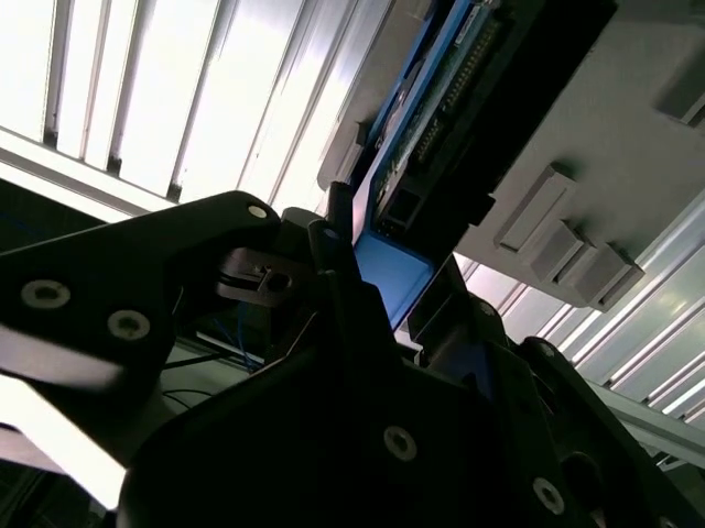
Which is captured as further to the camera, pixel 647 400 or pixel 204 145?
pixel 647 400

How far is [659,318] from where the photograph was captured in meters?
0.307

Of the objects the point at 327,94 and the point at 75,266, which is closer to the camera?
the point at 75,266

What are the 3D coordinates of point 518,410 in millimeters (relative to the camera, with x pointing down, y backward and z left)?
(28, -81, -31)

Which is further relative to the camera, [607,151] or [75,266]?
[607,151]

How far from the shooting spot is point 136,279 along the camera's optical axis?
0.244 feet

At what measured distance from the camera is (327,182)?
0.851 ft

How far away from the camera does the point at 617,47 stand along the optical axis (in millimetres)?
216

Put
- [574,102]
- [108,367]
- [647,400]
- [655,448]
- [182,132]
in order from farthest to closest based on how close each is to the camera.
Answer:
[655,448] > [647,400] > [182,132] > [574,102] > [108,367]

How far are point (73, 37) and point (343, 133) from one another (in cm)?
15.7

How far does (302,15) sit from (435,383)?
0.210 meters

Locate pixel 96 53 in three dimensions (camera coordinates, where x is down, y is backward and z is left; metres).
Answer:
(-0.116, -0.240, 0.142)

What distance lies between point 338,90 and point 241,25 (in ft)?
0.198

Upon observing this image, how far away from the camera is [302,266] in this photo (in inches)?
4.33

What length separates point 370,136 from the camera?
229 millimetres

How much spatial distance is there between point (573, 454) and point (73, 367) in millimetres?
93

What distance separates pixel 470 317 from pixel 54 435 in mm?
91

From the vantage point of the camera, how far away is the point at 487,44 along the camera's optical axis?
94 millimetres

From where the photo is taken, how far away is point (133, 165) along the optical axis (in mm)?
274

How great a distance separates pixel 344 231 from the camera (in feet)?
0.403

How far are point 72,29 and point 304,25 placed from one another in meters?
0.128

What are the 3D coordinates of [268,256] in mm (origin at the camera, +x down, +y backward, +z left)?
(-1, -107, 20)

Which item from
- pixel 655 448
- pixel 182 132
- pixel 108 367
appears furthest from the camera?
pixel 655 448
